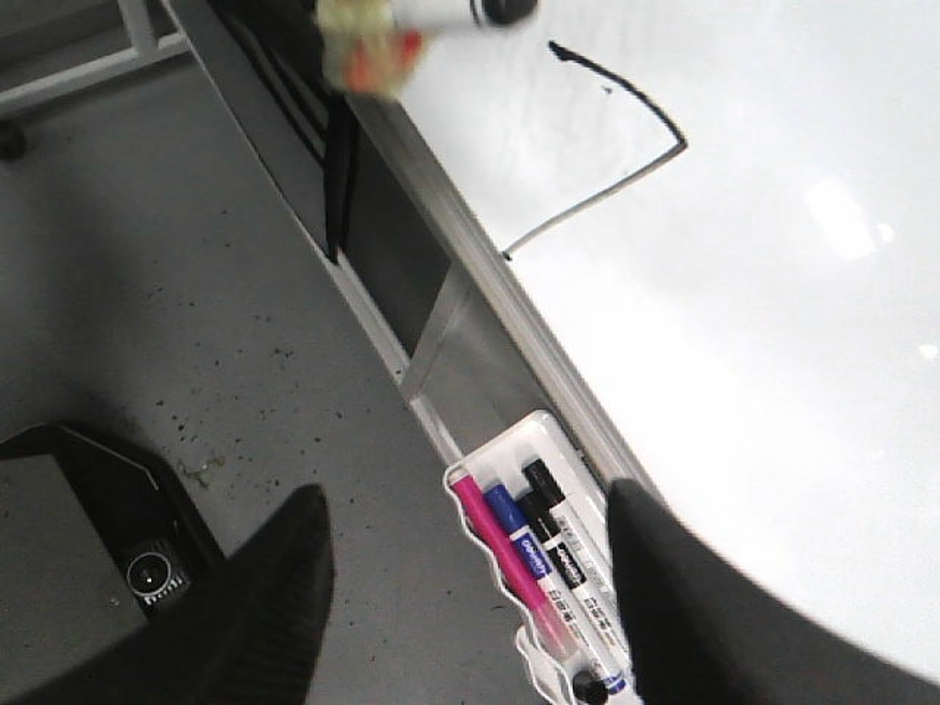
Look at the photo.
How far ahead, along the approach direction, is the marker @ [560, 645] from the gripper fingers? Approx. 25.2 cm.
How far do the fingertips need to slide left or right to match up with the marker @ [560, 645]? Right: 5.5 cm.
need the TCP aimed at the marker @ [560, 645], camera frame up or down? Down.
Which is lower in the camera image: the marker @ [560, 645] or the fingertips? The marker @ [560, 645].
